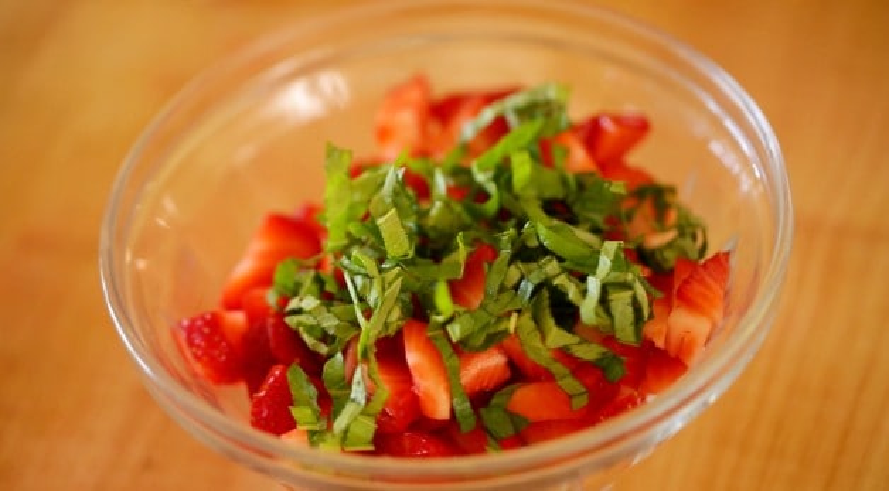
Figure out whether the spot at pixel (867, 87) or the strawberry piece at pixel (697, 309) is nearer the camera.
The nearer one is the strawberry piece at pixel (697, 309).

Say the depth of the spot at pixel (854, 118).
The depth is 0.357 meters.

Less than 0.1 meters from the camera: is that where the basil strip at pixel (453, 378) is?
Nope

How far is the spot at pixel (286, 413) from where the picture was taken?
It's about 0.282 meters away.

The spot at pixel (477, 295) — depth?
Close to 0.280 meters.

